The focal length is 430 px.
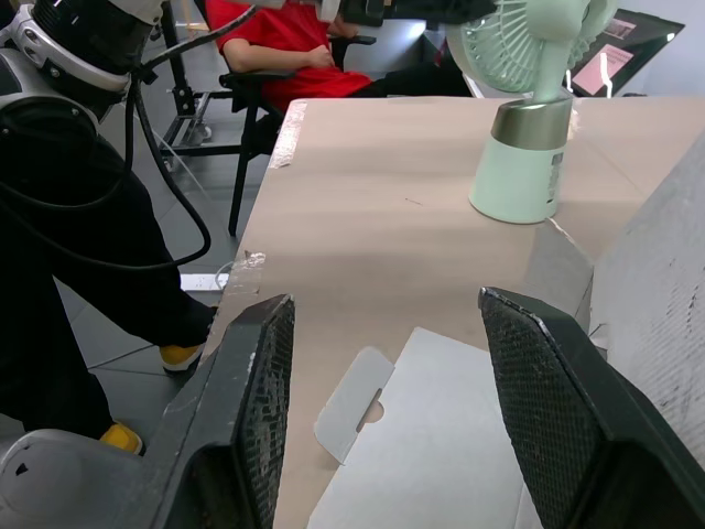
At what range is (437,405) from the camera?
23.6 centimetres

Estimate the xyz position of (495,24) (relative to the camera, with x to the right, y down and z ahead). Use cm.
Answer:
(9.7, -16.6, 29.5)

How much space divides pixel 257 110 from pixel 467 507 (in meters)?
1.250

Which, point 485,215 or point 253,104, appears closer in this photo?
point 485,215

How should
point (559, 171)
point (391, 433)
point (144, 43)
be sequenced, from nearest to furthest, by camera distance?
point (391, 433), point (144, 43), point (559, 171)

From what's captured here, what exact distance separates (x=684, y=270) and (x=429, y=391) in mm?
156

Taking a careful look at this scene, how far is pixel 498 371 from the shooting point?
0.096 m

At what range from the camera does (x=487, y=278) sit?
32.1cm

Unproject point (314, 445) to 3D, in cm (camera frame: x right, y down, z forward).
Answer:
(-2.0, 9.1, 21.8)

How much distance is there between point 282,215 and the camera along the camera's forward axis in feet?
1.292

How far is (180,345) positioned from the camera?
1.059 m

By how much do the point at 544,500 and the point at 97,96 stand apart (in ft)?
1.130

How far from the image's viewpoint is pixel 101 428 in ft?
2.885

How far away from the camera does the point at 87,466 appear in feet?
1.121

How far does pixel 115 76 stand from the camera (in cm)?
29.1

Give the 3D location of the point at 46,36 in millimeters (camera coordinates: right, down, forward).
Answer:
(-186, -138, 259)

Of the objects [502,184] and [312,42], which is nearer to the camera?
[502,184]

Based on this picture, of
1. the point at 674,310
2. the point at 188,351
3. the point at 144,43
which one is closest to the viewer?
the point at 674,310

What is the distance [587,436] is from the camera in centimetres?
6.0

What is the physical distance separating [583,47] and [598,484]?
36.6 centimetres

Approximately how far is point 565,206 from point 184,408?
412 mm

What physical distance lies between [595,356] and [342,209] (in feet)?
1.120
